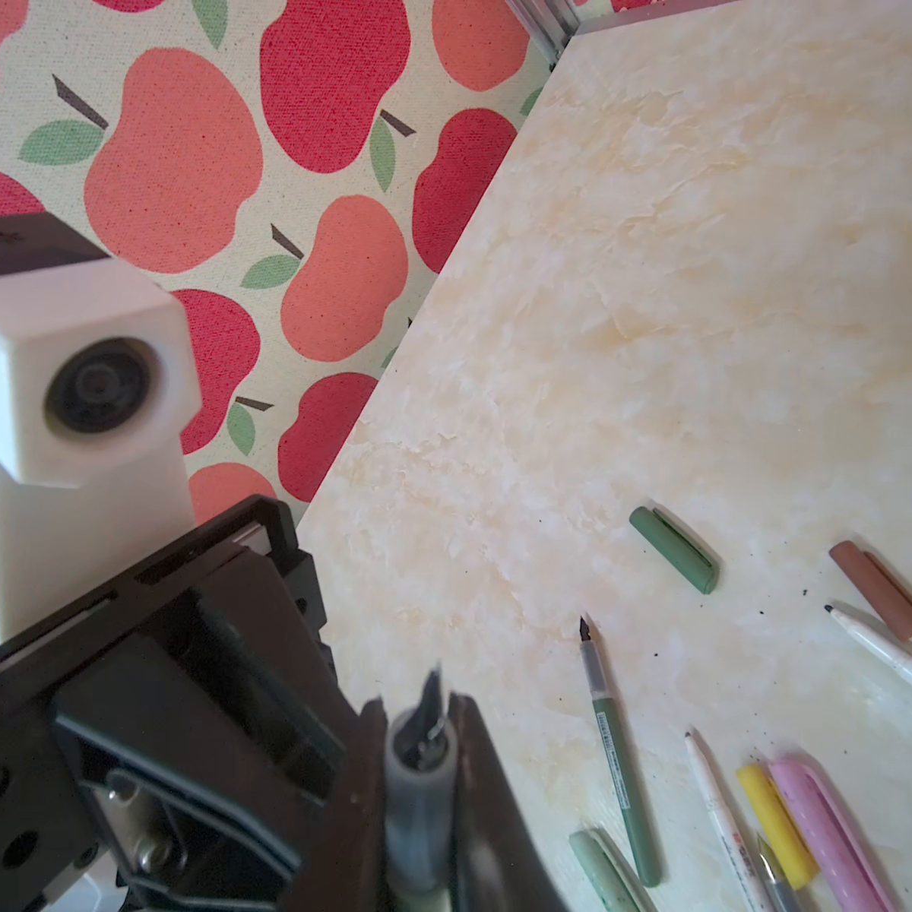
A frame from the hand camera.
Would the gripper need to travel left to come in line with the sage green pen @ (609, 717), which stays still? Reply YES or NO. NO.
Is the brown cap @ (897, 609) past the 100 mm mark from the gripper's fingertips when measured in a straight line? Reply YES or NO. YES.
